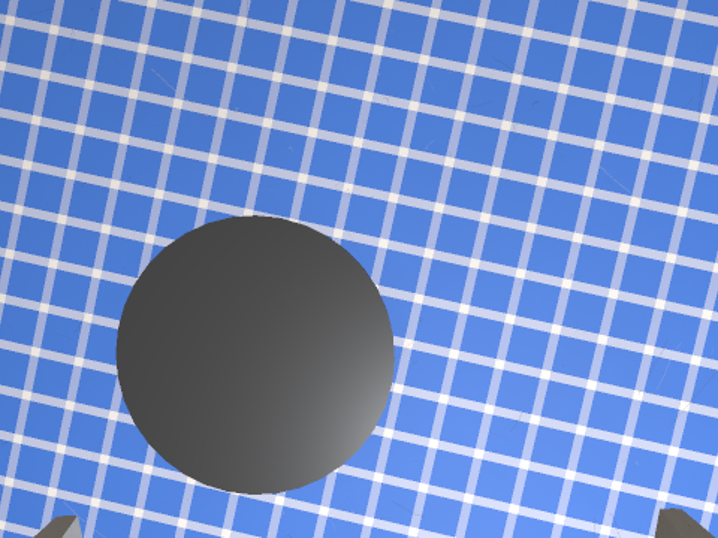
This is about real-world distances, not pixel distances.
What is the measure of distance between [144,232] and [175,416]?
0.220ft

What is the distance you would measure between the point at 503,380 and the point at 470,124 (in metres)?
0.091

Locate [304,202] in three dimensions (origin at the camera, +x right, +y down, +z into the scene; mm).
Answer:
(-20, -24, 227)

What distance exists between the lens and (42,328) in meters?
0.232

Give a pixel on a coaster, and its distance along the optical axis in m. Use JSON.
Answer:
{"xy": [255, 354], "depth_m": 0.225}

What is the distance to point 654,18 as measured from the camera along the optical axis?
0.220 m

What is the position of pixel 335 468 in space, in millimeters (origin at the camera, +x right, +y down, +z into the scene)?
(-8, 71, 225)

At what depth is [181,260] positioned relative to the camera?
225mm

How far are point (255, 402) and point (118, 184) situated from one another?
9.3cm

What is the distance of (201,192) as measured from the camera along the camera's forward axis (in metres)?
0.228

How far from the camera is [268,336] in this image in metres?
0.225

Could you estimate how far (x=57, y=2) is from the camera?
8.96 inches

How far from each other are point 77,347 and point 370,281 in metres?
0.110

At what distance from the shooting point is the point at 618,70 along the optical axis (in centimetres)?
22.1

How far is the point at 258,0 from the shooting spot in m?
0.225
